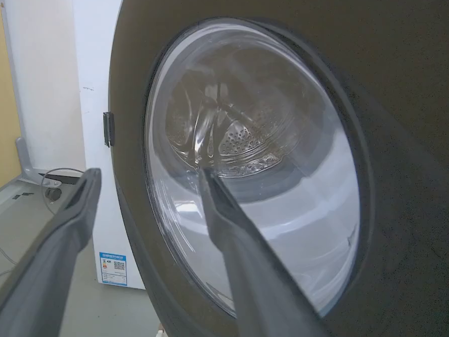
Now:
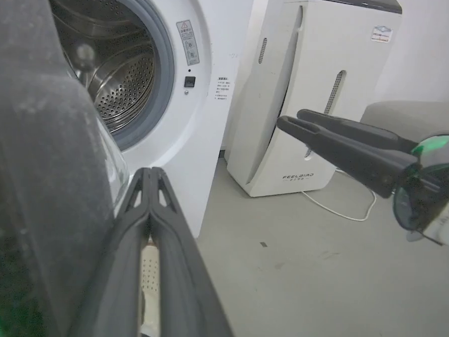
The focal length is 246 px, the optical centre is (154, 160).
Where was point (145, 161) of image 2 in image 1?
[289, 215]
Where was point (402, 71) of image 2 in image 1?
out of view
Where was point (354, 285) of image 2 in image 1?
out of view
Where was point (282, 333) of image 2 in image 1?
out of view
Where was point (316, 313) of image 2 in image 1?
out of view
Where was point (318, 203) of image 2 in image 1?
out of view
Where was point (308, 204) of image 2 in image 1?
out of view
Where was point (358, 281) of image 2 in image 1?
out of view
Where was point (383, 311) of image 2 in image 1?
out of view
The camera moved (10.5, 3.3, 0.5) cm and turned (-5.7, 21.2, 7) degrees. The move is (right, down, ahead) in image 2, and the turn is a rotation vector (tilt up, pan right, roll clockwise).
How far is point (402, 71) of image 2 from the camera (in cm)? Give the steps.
In image 1: out of view, so can't triangulate
Depth by eye ≈ 118.6 cm
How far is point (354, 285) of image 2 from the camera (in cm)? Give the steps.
In image 1: out of view, so can't triangulate
Depth by eye ≈ 64.8 cm
